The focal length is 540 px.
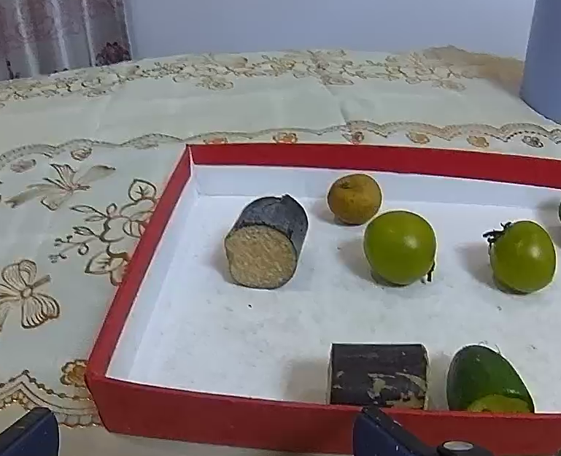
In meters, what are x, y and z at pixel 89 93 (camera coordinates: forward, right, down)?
(0.516, -0.188, -0.139)

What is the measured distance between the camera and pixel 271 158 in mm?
325

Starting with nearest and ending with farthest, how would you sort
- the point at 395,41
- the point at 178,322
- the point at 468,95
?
the point at 178,322
the point at 468,95
the point at 395,41

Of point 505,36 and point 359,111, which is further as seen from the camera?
point 505,36

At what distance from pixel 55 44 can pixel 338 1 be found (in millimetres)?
637

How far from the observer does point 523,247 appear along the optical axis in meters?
0.246

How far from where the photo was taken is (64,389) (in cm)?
20.7

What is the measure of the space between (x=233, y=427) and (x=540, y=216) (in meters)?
0.242

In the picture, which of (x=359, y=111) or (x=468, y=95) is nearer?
(x=359, y=111)

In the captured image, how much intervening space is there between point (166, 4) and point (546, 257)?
3.863 ft

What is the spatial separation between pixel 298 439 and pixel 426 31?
1.068 meters

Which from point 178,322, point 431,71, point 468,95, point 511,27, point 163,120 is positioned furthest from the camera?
point 511,27

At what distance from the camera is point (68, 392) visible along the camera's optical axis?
20.5 centimetres

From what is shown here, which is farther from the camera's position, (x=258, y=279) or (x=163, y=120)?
(x=163, y=120)

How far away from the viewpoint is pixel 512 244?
0.819 ft

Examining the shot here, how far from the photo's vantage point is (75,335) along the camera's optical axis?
0.234 meters

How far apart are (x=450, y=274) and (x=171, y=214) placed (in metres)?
0.148

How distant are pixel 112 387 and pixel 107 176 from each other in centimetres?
22.1

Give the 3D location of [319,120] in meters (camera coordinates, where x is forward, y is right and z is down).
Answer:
(0.444, 0.033, -0.089)

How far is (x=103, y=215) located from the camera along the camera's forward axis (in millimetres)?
322

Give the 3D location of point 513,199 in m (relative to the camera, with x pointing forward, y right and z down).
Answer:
(0.322, 0.147, -0.020)

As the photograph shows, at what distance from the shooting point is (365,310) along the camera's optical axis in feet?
0.814

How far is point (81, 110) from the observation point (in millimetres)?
472
